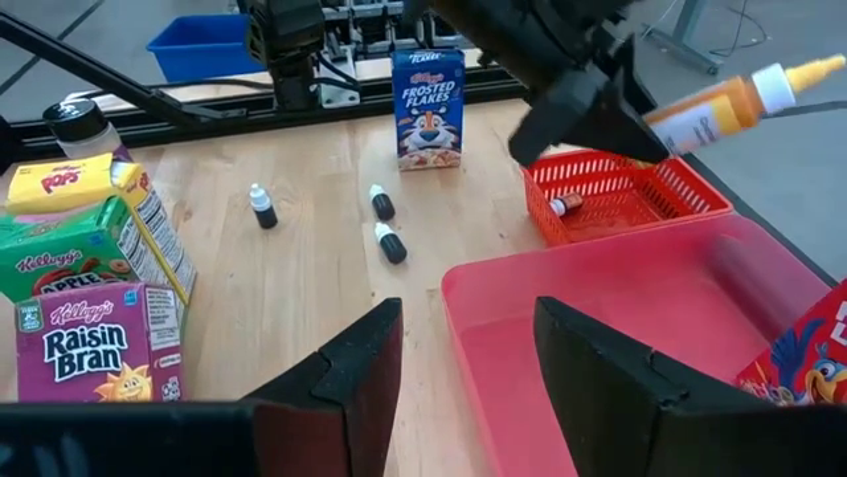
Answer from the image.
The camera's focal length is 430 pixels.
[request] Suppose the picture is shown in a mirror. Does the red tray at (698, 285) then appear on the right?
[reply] no
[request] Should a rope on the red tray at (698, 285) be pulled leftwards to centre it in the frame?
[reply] yes
